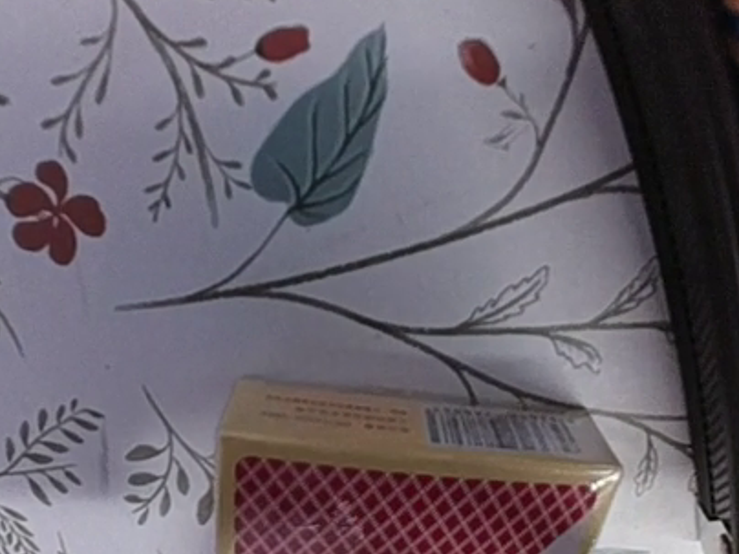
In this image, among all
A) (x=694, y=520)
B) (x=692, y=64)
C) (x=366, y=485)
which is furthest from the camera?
(x=694, y=520)

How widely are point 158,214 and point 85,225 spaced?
1.4 cm

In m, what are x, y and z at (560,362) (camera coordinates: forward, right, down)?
(0.108, 0.034, 0.015)

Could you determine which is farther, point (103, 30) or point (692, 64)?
point (103, 30)

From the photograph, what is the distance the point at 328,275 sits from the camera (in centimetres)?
10.3

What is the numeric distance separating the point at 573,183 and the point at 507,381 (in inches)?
1.44

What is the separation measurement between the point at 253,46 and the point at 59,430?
0.081 metres

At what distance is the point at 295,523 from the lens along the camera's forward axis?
0.093 meters

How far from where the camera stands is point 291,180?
0.326 feet

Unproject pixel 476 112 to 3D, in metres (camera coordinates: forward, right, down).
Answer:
(0.096, 0.017, -0.026)

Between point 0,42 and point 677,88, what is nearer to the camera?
point 677,88

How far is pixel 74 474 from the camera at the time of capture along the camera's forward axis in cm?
11.4

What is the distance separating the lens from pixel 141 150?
0.098 m

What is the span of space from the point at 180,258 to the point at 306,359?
0.091 ft

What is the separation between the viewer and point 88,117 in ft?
0.314

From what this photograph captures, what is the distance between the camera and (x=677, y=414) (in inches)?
4.37

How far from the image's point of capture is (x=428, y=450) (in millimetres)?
91

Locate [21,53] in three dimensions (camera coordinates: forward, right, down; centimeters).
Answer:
(9.2, -6.0, -4.0)

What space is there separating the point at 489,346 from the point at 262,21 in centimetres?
6.6

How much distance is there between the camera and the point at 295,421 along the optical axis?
3.72 inches

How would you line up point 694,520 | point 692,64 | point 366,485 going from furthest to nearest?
point 694,520, point 366,485, point 692,64
